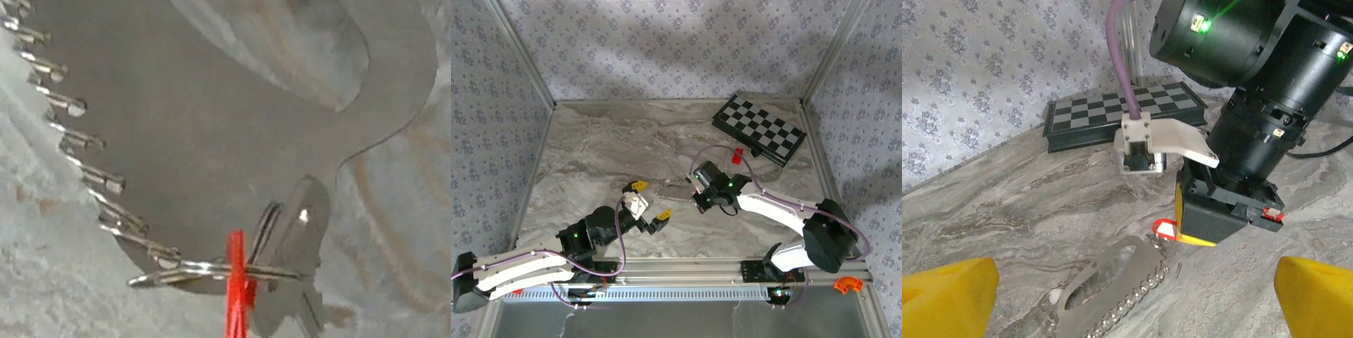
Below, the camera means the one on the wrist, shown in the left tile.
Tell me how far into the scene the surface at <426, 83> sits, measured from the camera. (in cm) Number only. 16.3
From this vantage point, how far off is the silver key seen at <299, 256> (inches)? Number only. 6.3
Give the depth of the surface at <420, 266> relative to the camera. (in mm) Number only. 161
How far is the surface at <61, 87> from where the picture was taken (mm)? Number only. 169
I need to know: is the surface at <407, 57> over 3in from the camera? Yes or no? yes
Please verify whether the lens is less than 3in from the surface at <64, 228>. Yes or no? no
